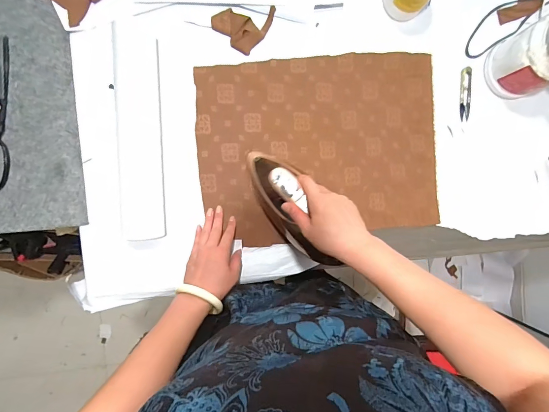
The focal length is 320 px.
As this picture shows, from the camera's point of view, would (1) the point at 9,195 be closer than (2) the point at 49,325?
Yes

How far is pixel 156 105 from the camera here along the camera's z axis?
1.913 feet

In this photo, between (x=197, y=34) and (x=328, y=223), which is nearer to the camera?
(x=328, y=223)

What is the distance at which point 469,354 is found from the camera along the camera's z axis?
1.048 feet

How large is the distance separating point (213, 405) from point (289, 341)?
0.099 metres

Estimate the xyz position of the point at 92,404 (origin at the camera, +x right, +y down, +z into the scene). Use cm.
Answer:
(-19.9, 21.9, 36.1)

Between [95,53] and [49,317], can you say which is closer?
[95,53]

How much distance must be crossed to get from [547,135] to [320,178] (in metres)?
0.517

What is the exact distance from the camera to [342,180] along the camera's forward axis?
0.627 metres

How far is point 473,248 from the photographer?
25.82 inches

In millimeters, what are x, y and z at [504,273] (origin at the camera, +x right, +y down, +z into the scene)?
(1215, 354, 1596)

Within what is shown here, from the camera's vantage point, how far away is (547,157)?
0.672 metres

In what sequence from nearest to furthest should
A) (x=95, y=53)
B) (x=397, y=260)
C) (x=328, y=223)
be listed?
(x=397, y=260) < (x=328, y=223) < (x=95, y=53)

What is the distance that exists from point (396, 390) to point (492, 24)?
769 millimetres

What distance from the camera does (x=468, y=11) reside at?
0.625m

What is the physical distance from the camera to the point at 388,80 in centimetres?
63.3

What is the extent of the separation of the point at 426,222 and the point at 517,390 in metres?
0.398

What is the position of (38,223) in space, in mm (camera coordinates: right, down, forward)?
(-415, 30, 583)

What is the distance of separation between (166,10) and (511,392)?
0.740m

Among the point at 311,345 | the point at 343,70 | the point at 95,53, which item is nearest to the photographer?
the point at 311,345

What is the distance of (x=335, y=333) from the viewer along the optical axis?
30.9 cm

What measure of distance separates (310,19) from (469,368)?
61.8cm

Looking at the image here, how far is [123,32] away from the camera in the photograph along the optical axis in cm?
54.9
